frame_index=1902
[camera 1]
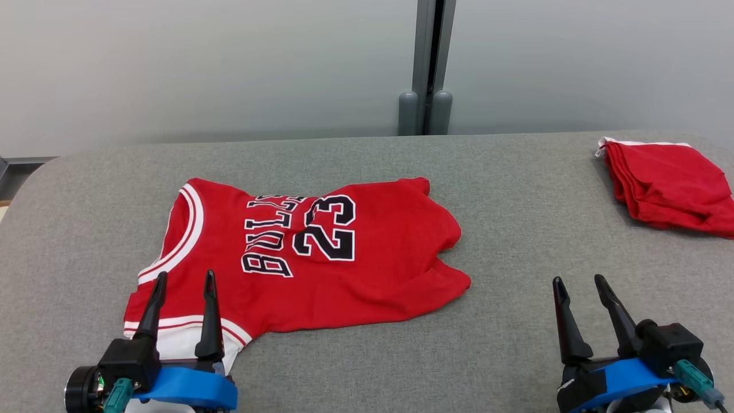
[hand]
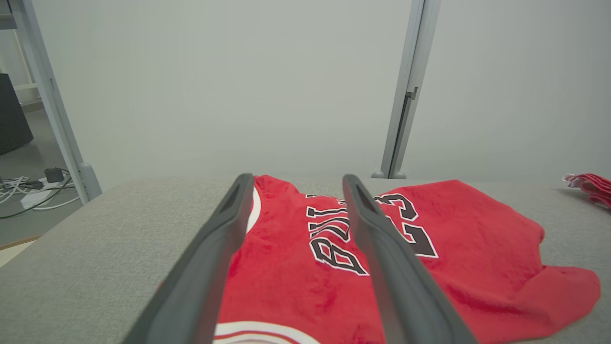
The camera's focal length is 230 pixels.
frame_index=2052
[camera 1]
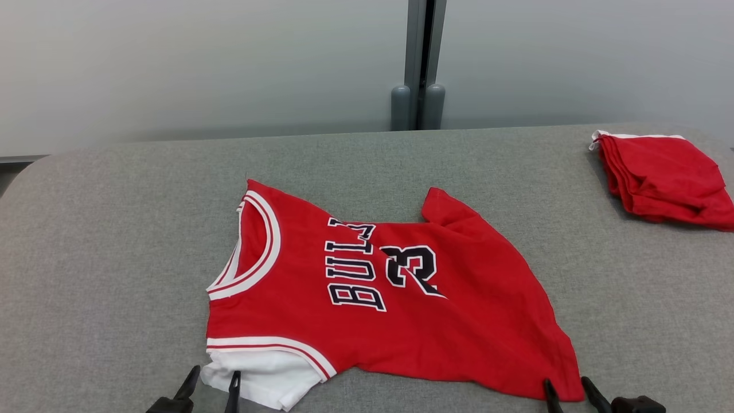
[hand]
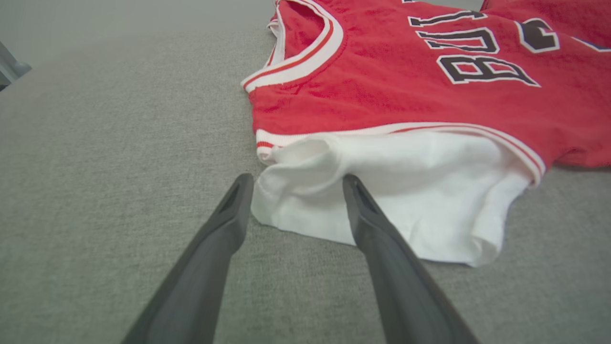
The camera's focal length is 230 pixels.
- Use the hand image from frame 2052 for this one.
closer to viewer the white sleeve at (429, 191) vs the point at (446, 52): white sleeve at (429, 191)
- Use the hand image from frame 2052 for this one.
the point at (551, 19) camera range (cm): 20
